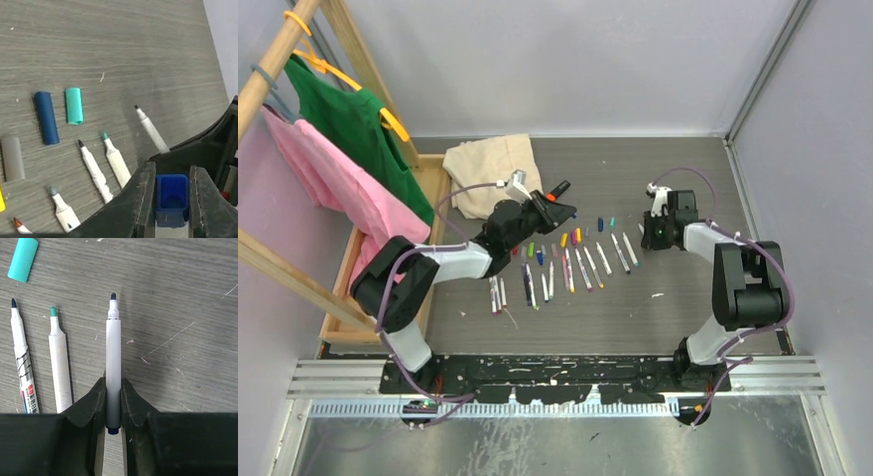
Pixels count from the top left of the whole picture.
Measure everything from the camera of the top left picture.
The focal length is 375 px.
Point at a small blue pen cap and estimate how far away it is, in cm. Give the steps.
Pixel: (172, 199)
Endpoints: (172, 174), (172, 228)
Apparent size = 228 - 174 = 54 px
Real size ≈ 1.8 cm
Distance = focal length * real size / apparent size = 375 * 1.8 / 54 = 12.5 cm
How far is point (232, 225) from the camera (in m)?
0.087
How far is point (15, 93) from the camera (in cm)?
27.9
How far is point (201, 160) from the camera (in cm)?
35.7
